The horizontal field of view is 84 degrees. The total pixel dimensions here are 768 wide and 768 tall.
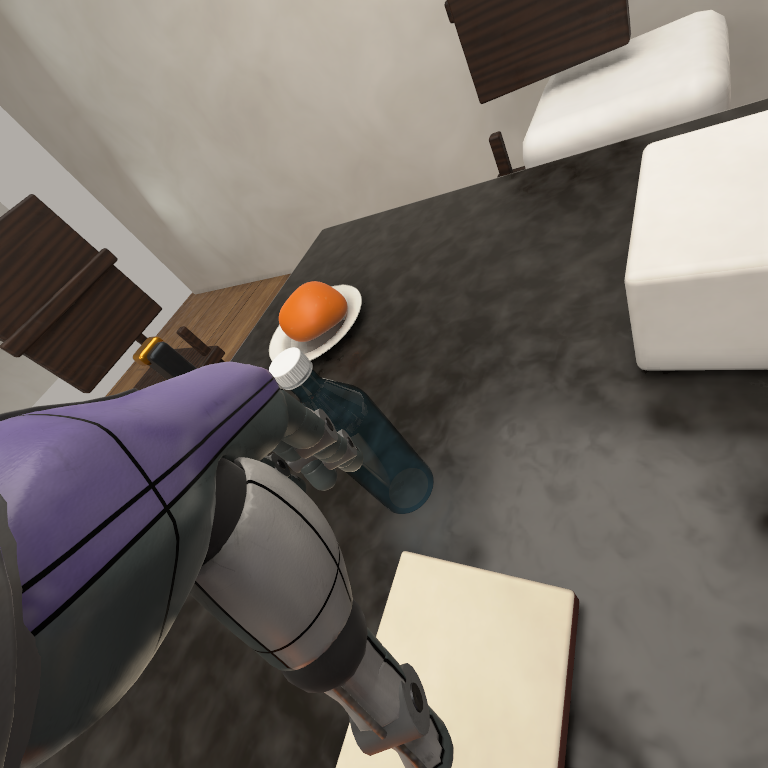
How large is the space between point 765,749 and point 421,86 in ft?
6.843

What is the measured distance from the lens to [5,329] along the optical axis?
1.157 m

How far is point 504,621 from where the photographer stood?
1.110 ft

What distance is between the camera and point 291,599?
8.6cm

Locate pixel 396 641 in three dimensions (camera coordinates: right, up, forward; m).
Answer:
(0.011, -0.224, 0.369)

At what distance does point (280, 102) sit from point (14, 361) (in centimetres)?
387.8

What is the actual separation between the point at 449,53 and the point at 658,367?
1731mm

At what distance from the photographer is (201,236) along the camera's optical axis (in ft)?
10.312

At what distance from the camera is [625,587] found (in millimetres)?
335

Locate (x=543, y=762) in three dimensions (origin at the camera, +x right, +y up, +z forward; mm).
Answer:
(104, -248, 278)

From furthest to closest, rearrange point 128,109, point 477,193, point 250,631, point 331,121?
1. point 128,109
2. point 331,121
3. point 477,193
4. point 250,631

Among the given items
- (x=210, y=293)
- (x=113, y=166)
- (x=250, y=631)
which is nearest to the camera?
(x=250, y=631)

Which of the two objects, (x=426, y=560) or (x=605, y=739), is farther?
(x=426, y=560)

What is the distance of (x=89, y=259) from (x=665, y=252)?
1.519 metres

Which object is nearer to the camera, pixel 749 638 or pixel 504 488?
pixel 749 638

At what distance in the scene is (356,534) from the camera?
19.19 inches

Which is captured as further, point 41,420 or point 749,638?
point 749,638

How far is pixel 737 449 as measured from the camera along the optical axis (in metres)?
0.355

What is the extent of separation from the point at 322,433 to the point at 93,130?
347.7 cm

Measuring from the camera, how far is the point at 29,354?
120.0 centimetres

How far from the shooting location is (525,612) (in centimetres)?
33.5

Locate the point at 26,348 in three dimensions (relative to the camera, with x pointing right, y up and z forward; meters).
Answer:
(-0.998, 0.099, 1.186)

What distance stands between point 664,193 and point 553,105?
0.853 m
